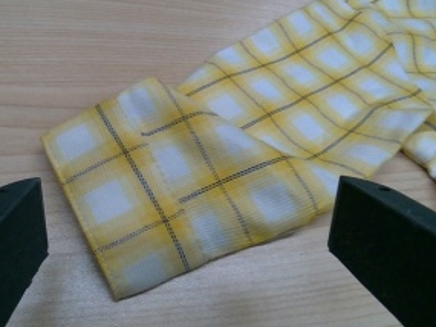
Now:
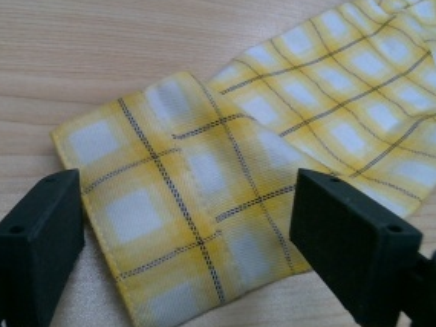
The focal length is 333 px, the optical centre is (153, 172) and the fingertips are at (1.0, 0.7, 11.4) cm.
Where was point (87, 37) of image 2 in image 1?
[74, 50]
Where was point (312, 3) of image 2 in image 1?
[284, 4]
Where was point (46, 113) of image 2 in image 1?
[40, 118]
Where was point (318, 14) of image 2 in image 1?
[287, 14]
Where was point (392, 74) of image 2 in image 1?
[354, 66]
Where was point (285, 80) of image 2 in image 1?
[252, 77]
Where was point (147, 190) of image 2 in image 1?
[119, 180]
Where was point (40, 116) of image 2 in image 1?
[35, 121]
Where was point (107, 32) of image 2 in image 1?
[92, 44]
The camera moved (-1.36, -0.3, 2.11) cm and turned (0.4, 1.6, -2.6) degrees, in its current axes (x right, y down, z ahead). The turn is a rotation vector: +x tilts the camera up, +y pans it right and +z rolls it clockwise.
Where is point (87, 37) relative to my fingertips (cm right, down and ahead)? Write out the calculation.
In image 1: (74, 50)
Lens distortion: small
With the camera's turn undone = (74, 50) rotated by (-0.4, -1.6, 2.6) degrees = (70, 48)
Shift in x = 70 - 87 = -17 px
Pixels from centre = 70 - 153 = -83 px
Depth = (focal length * move right - pixels from centre * move ahead) / shift = (333 * (-1.36) - (-83) * 2.11) / (-17) = (-452.88 - (-175.13)) / (-17) = -277.75 / (-17) = 16.3 cm
Right of the camera = (x - centre x) * depth / focal length = (87 - 153) * 16.3 / 333 = -3.2 cm
Down from the camera = (y - centre y) * depth / focal length = (37 - 172) * 16.3 / 333 = -6.6 cm
Offset = (right, down, depth) - fingertips = (-3.2, -6.6, 16.3) - (1.0, 0.7, 11.4) = (-4.2, -7.3, 4.9) cm
If I closed now, would that point be between the fingertips? no
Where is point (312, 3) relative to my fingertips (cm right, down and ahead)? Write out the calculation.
In image 1: (284, 4)
Lens distortion: small
With the camera's turn undone = (284, 4) rotated by (-0.4, -1.6, 2.6) degrees = (280, 15)
Shift in x = 280 - 312 = -32 px
Pixels from centre = 280 - 153 = 127 px
Depth = (focal length * move right - pixels from centre * move ahead) / shift = (333 * (-1.36) - 127 * 2.11) / (-32) = (-452.88 - 267.97) / (-32) = -720.85 / (-32) = 22.5 cm
Right of the camera: about 10.9 cm
Down from the camera: about -11.6 cm
Offset = (right, down, depth) - fingertips = (10.9, -11.6, 22.5) - (1.0, 0.7, 11.4) = (9.9, -12.3, 11.1) cm
If I closed now, would that point be between the fingertips? no
